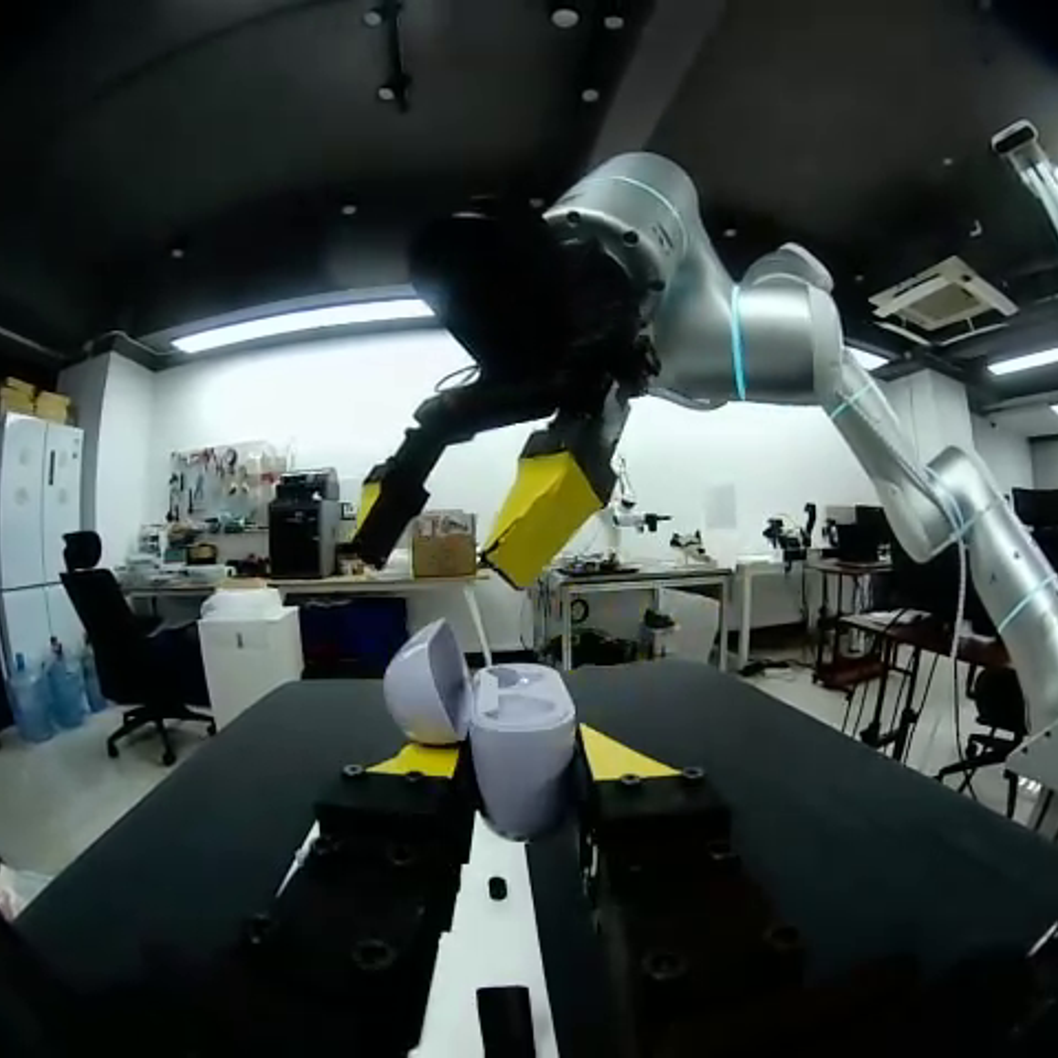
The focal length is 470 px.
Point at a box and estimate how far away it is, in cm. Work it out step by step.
Position in the image: (441, 538)
Endpoints: (443, 512), (443, 576)
Apparent span = 576 - 512 = 64 px
Actual span: about 34.2 cm
Depth = focal length * actual span / apparent span = 470 * 34.2 / 64 = 251.2 cm
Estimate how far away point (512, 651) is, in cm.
321.7
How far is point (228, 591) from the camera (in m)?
1.935
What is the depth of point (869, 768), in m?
0.313
